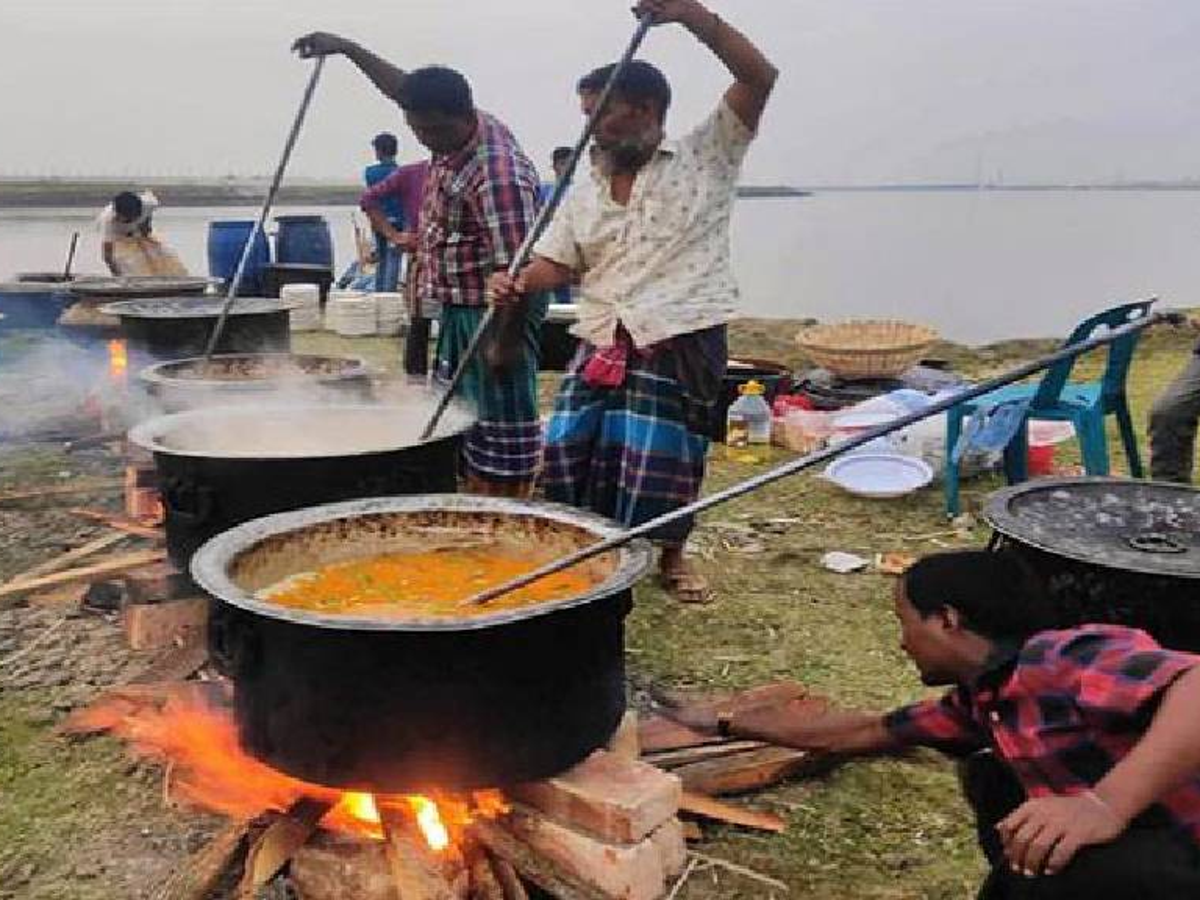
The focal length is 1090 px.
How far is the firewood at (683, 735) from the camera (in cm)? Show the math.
Edges: (636, 742), (713, 728)
Actual span ~ 23.8 cm
Span in pixels = sqrt((713 - 636)**2 + (742 - 728)**2) = 78 px
Distance = focal length * actual span / span in pixels = 1090 * 23.8 / 78 = 332.6 cm
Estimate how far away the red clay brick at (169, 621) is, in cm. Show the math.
Edges: (123, 629), (206, 618)
Actual span ~ 33.1 cm
Span in pixels = sqrt((206 - 123)**2 + (629 - 618)**2) = 84 px
Distance = focal length * actual span / span in pixels = 1090 * 33.1 / 84 = 429.5 cm
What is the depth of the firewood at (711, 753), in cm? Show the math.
Edges: (651, 763), (763, 743)
Actual span ~ 34.1 cm
Span in pixels = sqrt((763 - 651)**2 + (763 - 743)**2) = 114 px
Distance = focal length * actual span / span in pixels = 1090 * 34.1 / 114 = 326.0 cm
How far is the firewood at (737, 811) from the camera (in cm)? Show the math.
Edges: (679, 800), (785, 827)
Actual span ~ 30.6 cm
Span in pixels = sqrt((785 - 679)**2 + (827 - 800)**2) = 109 px
Distance = focal length * actual span / span in pixels = 1090 * 30.6 / 109 = 306.0 cm
